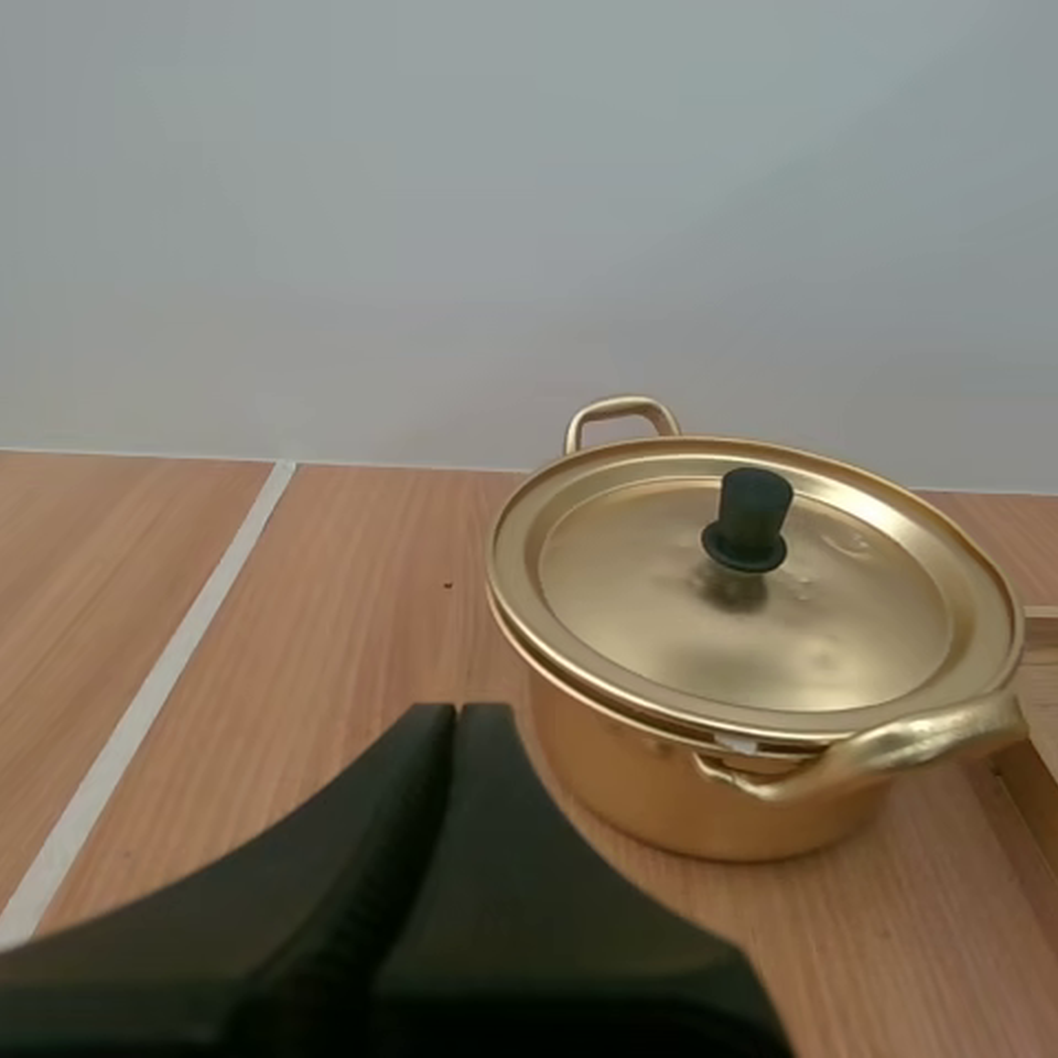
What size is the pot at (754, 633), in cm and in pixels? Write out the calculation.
Real size ≈ 15.3 cm
Opposite edges: (487, 567), (1010, 741)
Apparent size = sqrt((1010 - 487)^2 + (741 - 567)^2) = 551 px
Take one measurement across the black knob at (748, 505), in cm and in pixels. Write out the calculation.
Real size ≈ 3.3 cm
Opposite edges: (740, 572), (753, 469)
Apparent size = sqrt((753 - 740)^2 + (572 - 469)^2) = 104 px
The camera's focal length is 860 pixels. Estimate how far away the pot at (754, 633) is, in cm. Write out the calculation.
Depth = focal length * real size / apparent size = 860 * 15.3 / 551 = 23.9 cm
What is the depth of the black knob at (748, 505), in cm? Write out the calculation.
Depth = focal length * real size / apparent size = 860 * 3.3 / 104 = 27.3 cm
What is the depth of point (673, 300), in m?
0.444
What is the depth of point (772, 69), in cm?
38.7
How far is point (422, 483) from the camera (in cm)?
48.0
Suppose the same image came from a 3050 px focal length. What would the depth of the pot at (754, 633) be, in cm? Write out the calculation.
Depth = focal length * real size / apparent size = 3050 * 15.3 / 551 = 84.7 cm
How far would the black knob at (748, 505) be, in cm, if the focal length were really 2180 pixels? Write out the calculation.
Depth = focal length * real size / apparent size = 2180 * 3.3 / 104 = 69.2 cm
